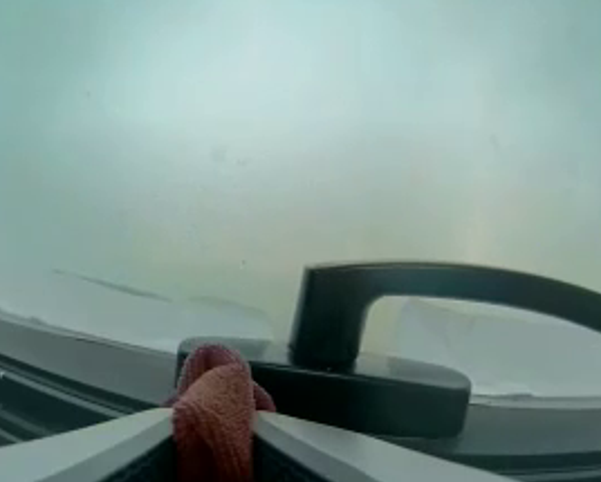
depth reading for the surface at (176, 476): 7.8 cm
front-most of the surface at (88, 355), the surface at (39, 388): The surface at (39, 388)
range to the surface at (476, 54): 15.6 cm
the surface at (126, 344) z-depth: 16.3 cm
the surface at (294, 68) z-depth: 16.2 cm
